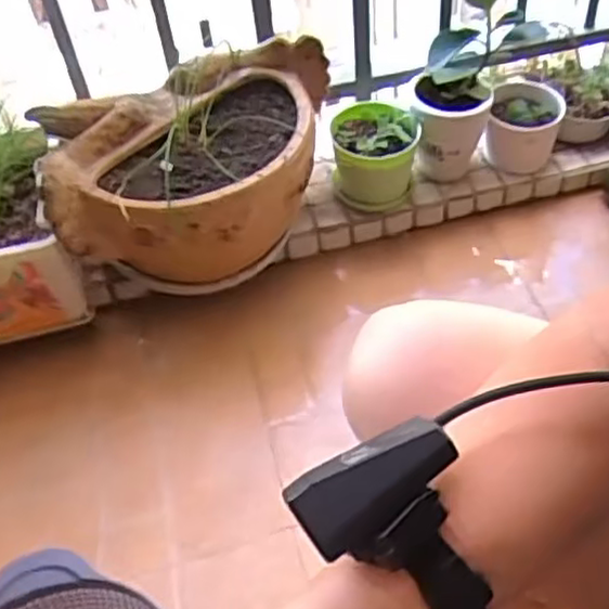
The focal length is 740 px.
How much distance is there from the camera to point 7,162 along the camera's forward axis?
0.96 metres

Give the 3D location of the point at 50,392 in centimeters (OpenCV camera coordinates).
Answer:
(-32.3, 11.1, 99.5)

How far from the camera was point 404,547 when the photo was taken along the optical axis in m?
0.30

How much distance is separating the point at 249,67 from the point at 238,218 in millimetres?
248

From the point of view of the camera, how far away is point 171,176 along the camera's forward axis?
911 mm

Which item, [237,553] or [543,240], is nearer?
[237,553]

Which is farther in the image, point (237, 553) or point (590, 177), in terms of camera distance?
point (590, 177)

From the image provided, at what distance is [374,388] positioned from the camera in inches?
16.70

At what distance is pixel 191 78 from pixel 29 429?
484mm

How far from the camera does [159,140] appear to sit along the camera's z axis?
0.92 m

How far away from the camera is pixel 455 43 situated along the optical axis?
102.3 centimetres

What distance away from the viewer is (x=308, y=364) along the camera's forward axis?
102.2 centimetres

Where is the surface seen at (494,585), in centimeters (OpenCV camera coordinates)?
(8.2, 12.0, 32.1)

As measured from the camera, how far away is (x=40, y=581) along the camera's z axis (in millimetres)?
717

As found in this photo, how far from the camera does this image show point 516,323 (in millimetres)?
425

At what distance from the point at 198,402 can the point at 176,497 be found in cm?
13.6

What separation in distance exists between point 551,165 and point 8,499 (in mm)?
883

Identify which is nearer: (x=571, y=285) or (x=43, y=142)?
(x=43, y=142)

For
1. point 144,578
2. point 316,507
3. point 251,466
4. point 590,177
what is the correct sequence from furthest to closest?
point 590,177
point 251,466
point 144,578
point 316,507

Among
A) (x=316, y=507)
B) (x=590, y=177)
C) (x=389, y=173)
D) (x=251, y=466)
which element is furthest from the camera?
(x=590, y=177)

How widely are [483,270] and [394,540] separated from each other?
0.91 metres

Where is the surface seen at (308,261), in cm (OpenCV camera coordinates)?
(0.6, -6.4, 109.6)

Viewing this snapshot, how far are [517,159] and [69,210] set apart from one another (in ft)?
2.18
